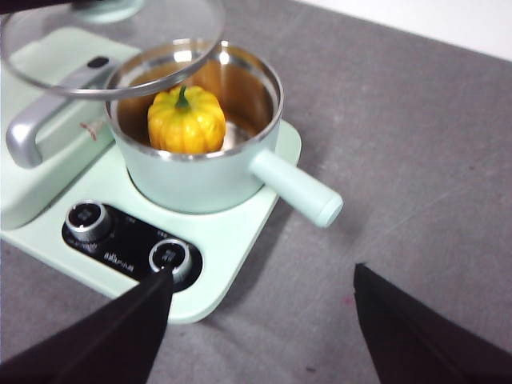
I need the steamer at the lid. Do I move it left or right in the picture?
Left
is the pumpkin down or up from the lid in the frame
Down
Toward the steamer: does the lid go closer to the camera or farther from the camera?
Closer
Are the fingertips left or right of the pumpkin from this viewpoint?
Right
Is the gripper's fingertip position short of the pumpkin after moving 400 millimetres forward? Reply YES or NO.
NO
